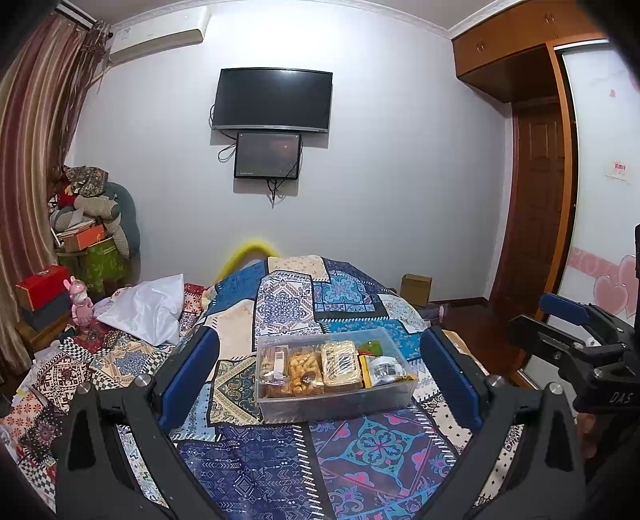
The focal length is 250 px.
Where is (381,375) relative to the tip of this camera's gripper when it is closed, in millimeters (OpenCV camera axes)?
(92, 143, 208)

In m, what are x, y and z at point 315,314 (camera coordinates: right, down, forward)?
(-0.017, 0.160, 0.693)

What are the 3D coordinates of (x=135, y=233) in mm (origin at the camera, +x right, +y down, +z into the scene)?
(-1248, -166, 1303)

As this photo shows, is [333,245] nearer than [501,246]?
Yes

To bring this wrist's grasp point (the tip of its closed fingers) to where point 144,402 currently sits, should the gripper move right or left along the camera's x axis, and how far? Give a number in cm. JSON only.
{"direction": "left", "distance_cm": 5.8}

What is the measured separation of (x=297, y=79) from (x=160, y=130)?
3.176 ft

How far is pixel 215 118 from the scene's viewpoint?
1218 mm

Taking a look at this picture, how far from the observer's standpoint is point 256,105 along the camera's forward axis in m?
1.238

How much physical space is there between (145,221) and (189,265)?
1.509ft

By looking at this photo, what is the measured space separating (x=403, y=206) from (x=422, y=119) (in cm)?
68.5

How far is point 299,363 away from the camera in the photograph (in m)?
0.350

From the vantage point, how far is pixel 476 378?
7.2cm

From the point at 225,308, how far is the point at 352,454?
52.4cm

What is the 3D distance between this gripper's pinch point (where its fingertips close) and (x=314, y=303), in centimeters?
59.9

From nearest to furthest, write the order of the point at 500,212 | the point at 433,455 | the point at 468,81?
the point at 433,455 → the point at 468,81 → the point at 500,212

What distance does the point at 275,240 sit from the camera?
158.8 centimetres

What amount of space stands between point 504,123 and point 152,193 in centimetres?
298.8

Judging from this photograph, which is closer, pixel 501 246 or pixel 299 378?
pixel 299 378

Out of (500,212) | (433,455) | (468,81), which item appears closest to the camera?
(433,455)

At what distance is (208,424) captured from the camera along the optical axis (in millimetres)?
301

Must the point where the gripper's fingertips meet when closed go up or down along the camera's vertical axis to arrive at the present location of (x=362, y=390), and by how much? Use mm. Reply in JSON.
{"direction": "down", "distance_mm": 160}

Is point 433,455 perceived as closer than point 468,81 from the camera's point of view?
Yes

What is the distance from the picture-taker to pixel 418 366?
456 millimetres

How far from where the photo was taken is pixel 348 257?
1707 millimetres

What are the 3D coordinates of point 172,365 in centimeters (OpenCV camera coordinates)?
(-5.9, 4.2, 7.7)

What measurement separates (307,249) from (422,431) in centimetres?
141.1

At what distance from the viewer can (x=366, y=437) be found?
29.3cm
